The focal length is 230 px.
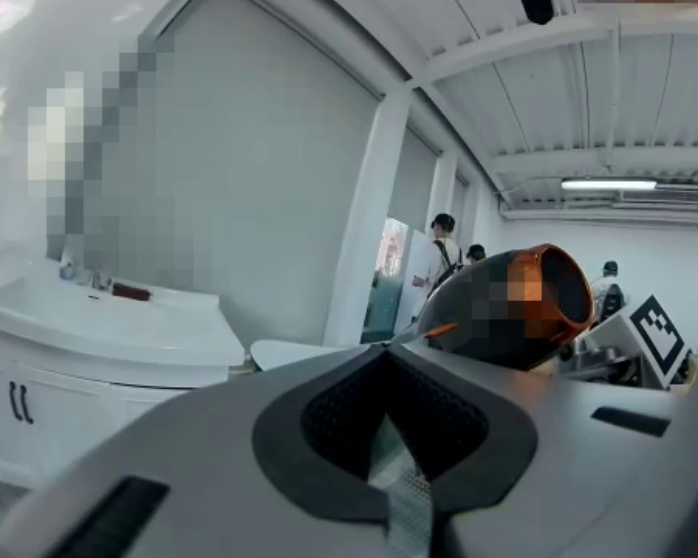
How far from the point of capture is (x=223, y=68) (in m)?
0.937

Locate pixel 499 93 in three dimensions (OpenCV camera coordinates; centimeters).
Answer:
(143.5, -176.8, 152.8)

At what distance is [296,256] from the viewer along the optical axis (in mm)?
1538

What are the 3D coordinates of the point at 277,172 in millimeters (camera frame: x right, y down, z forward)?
(-454, -636, 1329)

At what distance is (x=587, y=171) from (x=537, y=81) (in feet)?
6.430

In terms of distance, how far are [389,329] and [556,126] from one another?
9.945 feet

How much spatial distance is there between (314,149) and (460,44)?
150.7 centimetres

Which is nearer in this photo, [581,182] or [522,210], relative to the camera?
[581,182]

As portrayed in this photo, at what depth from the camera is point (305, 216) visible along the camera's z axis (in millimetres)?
1518

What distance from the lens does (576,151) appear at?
1.793 meters

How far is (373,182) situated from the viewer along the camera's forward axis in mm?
1636

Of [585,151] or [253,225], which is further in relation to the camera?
[585,151]

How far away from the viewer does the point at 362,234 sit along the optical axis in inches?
65.12

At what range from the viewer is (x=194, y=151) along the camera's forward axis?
100.3 centimetres

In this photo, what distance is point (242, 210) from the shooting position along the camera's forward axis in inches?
49.30

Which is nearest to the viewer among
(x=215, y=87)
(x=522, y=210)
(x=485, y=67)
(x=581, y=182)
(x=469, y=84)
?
(x=215, y=87)

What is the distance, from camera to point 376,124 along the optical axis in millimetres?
1690

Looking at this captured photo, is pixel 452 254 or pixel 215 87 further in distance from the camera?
pixel 452 254

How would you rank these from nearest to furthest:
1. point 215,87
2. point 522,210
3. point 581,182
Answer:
1. point 215,87
2. point 581,182
3. point 522,210

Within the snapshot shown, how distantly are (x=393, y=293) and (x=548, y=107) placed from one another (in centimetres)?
260.5

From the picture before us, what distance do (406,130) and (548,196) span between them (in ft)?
11.176

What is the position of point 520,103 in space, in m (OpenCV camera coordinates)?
(1.695, -1.714, 1.525)

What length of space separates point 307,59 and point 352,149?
0.752m
